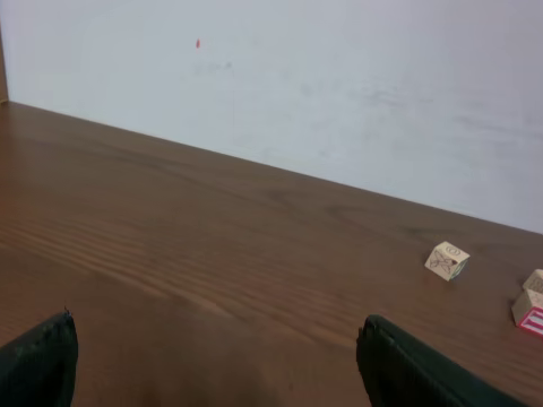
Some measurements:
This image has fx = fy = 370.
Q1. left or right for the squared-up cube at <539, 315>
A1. right

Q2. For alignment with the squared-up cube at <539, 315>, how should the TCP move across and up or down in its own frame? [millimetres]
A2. 313 mm right, 181 mm down

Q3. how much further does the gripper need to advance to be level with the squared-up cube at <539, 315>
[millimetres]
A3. approximately 201 mm

